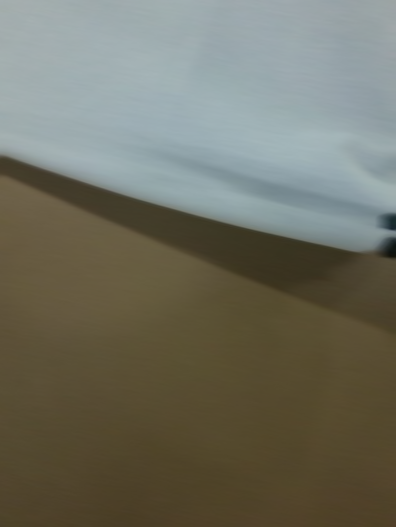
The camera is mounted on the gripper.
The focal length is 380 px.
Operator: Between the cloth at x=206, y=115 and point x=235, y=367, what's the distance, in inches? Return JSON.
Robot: {"answer_in": 5.1}
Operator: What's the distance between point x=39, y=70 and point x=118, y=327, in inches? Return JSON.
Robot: {"answer_in": 5.6}
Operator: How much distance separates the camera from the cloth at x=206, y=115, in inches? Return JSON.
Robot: {"answer_in": 7.8}
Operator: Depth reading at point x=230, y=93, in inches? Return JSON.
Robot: {"answer_in": 7.8}
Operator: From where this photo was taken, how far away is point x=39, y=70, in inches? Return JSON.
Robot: {"answer_in": 8.0}
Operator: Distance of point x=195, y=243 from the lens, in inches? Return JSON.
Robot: {"answer_in": 7.6}
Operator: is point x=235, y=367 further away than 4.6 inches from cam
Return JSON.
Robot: {"answer": true}
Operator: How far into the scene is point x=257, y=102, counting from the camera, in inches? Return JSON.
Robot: {"answer_in": 7.8}
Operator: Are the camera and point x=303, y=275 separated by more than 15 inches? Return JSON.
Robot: {"answer": false}
